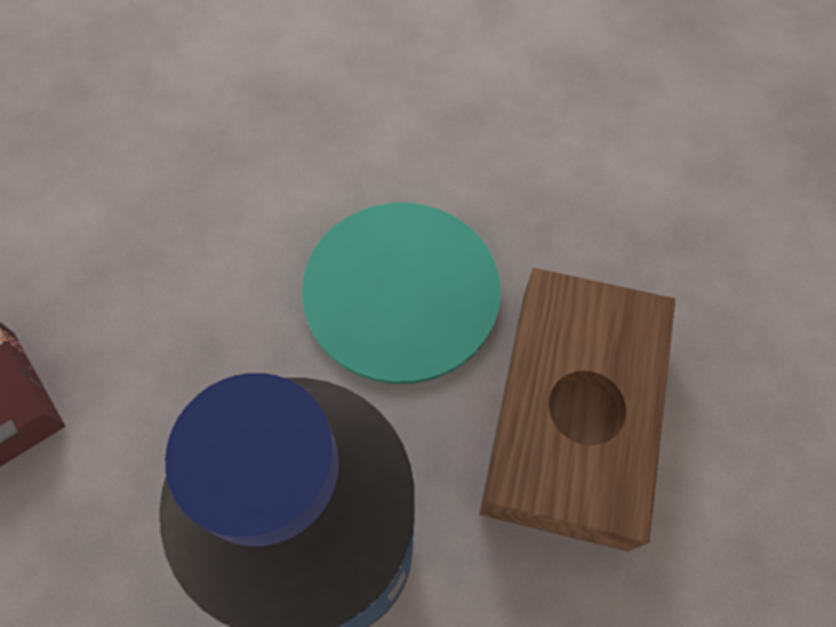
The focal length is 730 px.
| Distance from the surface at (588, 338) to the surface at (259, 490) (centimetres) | 17.9 |
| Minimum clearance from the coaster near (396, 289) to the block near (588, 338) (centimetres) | 0.9 |
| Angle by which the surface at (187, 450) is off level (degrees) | 0 |
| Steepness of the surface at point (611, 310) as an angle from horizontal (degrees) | 0 |
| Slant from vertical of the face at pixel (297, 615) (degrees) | 29 |
